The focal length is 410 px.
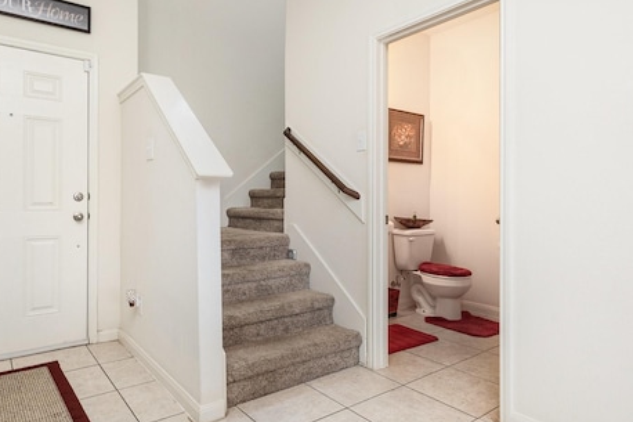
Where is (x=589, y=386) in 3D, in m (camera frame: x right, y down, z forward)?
(1.05, 0.68, 1.66)

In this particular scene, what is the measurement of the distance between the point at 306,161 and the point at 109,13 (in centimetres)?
176

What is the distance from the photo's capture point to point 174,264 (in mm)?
2054

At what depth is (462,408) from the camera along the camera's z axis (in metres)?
2.08

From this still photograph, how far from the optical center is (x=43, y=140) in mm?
2617

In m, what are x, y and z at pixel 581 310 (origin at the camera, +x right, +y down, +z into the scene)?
(1.04, 0.39, 1.69)

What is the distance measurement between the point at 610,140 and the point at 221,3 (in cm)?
352

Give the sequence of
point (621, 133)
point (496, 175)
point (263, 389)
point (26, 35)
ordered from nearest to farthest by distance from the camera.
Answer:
1. point (621, 133)
2. point (263, 389)
3. point (26, 35)
4. point (496, 175)

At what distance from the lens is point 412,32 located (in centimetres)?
233

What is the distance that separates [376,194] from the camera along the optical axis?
2495 mm

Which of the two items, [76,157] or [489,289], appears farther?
[489,289]

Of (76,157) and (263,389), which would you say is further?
(76,157)

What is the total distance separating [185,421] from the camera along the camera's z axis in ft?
6.09

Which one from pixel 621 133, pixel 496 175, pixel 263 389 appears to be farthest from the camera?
pixel 496 175

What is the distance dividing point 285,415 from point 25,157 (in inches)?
89.1

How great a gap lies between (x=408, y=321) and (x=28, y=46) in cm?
350

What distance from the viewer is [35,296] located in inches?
102

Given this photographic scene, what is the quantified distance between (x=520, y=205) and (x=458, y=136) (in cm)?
234

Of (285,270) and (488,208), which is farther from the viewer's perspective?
(488,208)

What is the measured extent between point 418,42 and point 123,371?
3.76 m

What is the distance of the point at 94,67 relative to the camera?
2807mm

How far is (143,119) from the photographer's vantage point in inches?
97.7

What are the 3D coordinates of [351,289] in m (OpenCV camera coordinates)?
(0.22, 0.51, 2.66)
